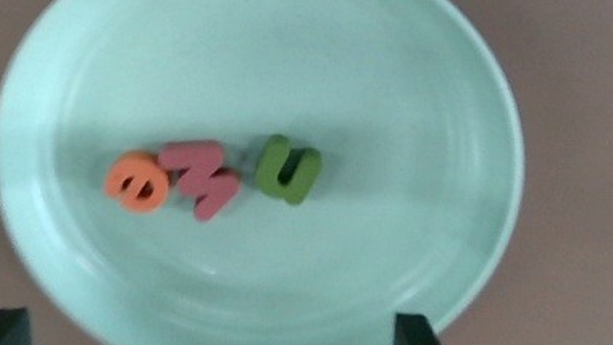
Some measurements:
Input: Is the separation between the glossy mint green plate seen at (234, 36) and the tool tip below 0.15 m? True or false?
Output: true
